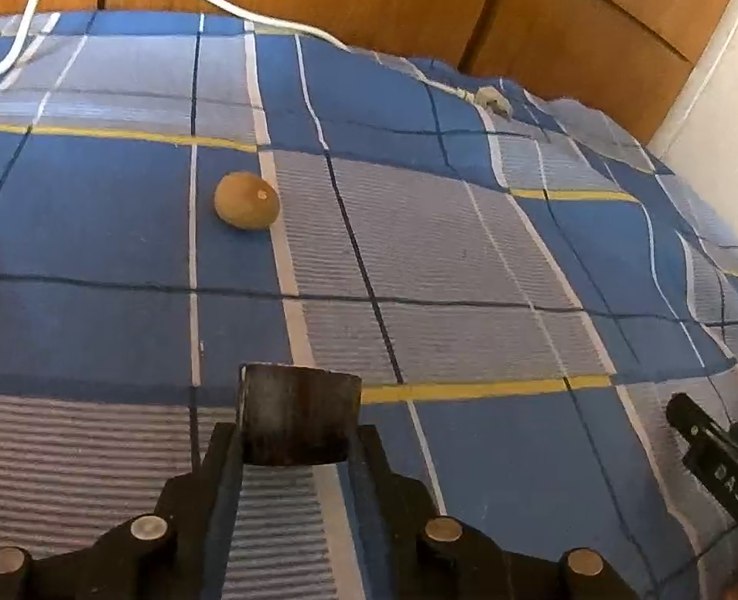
Quick one: the spot at pixel (68, 402) or the spot at pixel (5, 46), which is farther out from the camera?
[A] the spot at pixel (5, 46)
[B] the spot at pixel (68, 402)
A
Please compute the straight-line distance between the spot at pixel (13, 244) and the spot at pixel (68, 402).
[A] 16 cm
[B] 31 cm
[C] 8 cm
C
I want to know how far the spot at pixel (390, 310) is from the camera.
[A] 21 cm
[B] 32 cm
A
